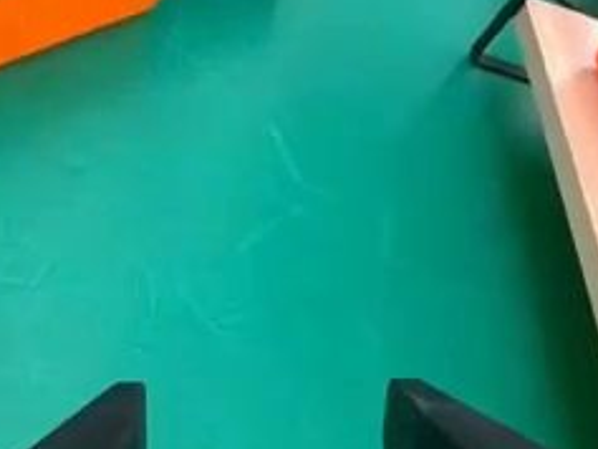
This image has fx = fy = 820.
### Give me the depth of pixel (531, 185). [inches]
~17in

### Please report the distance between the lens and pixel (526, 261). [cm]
~39cm

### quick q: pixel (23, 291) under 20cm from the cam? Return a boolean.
false

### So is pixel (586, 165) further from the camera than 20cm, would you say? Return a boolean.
true

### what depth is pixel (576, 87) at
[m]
~0.41m

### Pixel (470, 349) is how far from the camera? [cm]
~35cm

